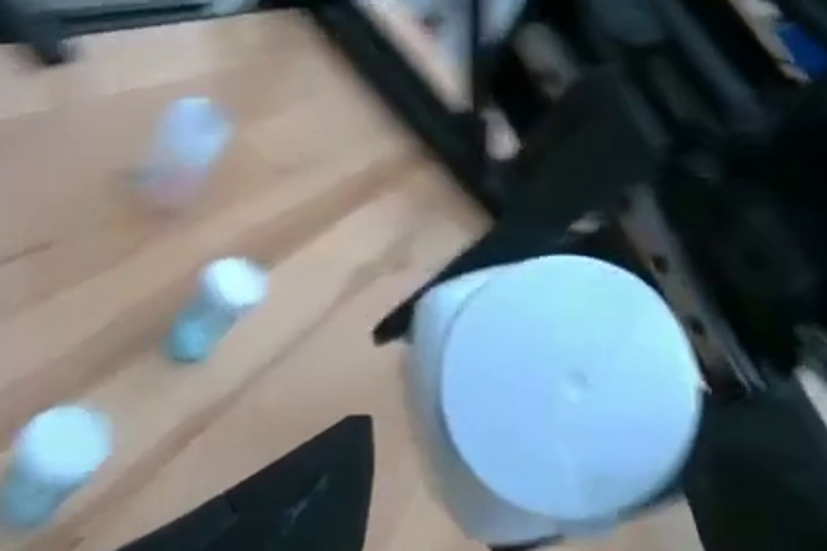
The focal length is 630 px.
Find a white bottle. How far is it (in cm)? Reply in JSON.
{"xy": [63, 442], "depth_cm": 21.0}
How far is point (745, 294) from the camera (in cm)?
16.3
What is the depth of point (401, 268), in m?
0.48
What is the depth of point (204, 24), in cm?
46.9
